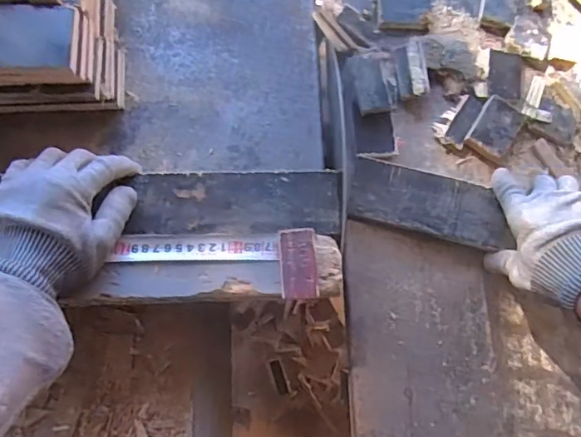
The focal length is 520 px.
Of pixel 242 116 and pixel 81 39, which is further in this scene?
pixel 242 116

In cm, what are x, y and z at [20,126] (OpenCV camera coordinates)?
(-28.3, -9.7, 55.2)

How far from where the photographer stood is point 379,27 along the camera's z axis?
59.0 cm

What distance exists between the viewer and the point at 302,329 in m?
0.93

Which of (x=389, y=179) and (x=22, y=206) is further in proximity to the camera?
(x=389, y=179)

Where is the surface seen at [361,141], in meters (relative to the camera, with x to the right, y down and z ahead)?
(0.075, -0.083, 0.555)

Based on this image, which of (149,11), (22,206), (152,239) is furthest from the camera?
(149,11)

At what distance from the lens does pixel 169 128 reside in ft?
1.84

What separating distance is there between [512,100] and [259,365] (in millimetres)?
597

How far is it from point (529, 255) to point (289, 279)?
0.21 metres

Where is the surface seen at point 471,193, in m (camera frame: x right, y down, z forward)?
(0.187, -0.026, 0.538)

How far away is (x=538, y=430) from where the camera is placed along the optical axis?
1.707 feet

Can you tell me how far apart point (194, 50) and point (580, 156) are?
0.45 m

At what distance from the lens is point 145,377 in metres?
0.55

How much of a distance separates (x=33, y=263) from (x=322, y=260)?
242mm

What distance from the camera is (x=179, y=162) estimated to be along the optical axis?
0.55m

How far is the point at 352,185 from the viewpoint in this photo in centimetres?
54.5

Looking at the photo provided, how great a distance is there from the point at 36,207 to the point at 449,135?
0.41m

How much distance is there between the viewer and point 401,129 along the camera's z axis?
57.0 centimetres

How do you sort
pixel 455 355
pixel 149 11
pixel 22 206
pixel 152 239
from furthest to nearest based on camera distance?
pixel 149 11 → pixel 455 355 → pixel 152 239 → pixel 22 206

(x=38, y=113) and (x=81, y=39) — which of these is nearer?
(x=81, y=39)

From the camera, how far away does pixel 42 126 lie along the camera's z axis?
0.55 meters

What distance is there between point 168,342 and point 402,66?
39.4cm
